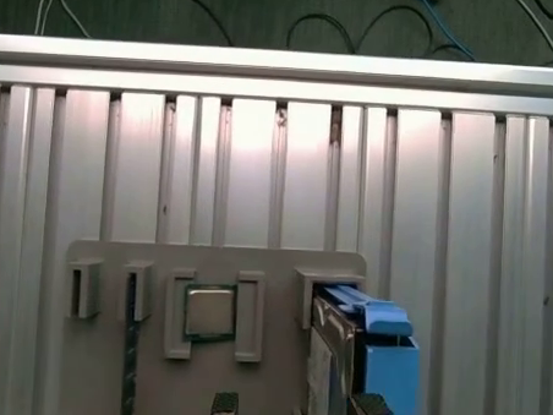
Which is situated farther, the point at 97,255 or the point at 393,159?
the point at 393,159

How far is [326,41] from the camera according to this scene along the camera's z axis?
1173mm

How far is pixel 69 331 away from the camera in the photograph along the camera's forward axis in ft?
1.064

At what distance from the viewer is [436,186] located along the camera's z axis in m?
0.353

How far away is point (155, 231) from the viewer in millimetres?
340

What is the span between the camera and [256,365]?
1.077ft

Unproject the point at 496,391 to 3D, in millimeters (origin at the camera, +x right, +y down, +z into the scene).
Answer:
(155, 130, 346)

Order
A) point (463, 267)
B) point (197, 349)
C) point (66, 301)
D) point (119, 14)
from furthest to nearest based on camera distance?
point (119, 14) > point (463, 267) > point (197, 349) > point (66, 301)

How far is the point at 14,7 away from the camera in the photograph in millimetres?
1161

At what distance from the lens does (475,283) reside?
35.1 centimetres

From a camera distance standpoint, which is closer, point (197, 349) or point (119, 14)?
point (197, 349)

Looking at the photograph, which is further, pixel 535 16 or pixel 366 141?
pixel 535 16

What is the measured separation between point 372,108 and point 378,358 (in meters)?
0.214

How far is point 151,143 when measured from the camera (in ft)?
1.127

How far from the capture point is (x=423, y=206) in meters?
0.352

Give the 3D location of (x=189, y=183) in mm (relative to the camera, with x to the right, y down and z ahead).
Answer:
(-62, -17, 343)

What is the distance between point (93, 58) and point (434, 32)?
3.418 ft

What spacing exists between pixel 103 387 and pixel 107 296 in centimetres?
6.2

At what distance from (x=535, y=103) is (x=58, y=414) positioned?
404mm

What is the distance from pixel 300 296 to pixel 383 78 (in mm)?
168

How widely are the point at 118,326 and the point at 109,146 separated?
12.7cm

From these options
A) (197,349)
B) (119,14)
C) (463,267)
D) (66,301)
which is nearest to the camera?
(66,301)

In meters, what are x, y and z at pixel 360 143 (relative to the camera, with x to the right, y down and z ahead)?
(0.060, -0.046, 0.353)
